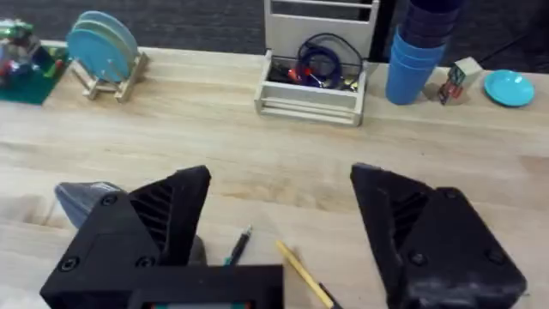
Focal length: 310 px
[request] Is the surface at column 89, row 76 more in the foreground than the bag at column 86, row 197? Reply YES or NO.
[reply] NO.
